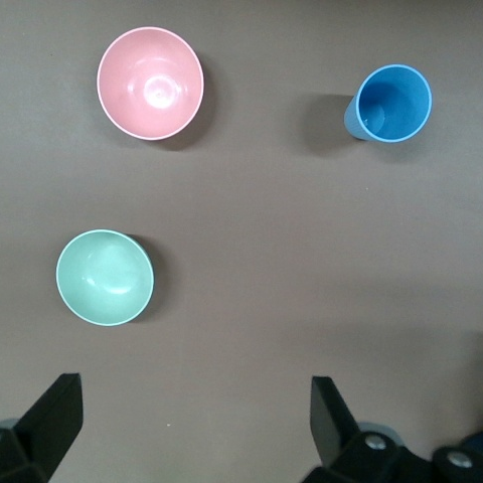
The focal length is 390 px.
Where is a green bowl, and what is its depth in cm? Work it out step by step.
Position in the image: (104, 271)
Endpoints: (56, 277), (153, 277)
Size in the image = 153 - 56 = 97 px
True size ~ 13.5 cm
Depth = focal length * true size / size in the image = 390 * 13.5 / 97 = 54.3 cm
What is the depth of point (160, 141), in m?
0.552
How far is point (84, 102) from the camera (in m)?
0.548
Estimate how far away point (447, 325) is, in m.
0.574
